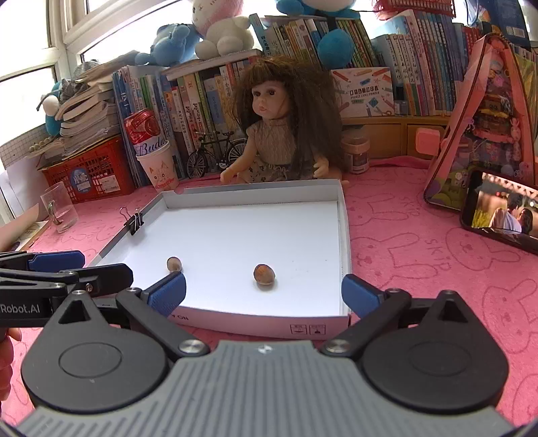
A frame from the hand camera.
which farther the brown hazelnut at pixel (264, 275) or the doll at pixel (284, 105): the doll
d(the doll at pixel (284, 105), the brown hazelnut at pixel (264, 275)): 26.1 cm
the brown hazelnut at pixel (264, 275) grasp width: 2.1 cm
